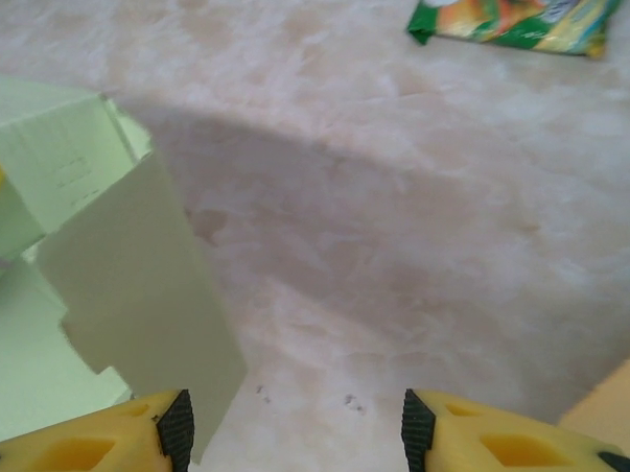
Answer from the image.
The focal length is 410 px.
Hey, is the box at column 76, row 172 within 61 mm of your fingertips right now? no
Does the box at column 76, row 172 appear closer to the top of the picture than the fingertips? yes
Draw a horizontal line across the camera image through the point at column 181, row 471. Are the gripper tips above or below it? above
